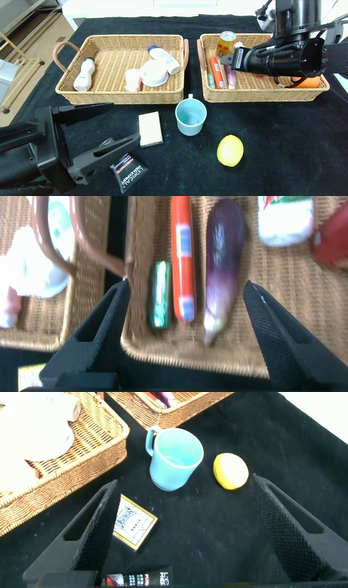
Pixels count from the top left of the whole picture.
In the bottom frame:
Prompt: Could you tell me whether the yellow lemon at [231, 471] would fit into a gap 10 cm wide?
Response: yes

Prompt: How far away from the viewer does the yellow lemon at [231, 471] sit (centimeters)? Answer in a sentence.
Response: It's about 34.5 cm away.

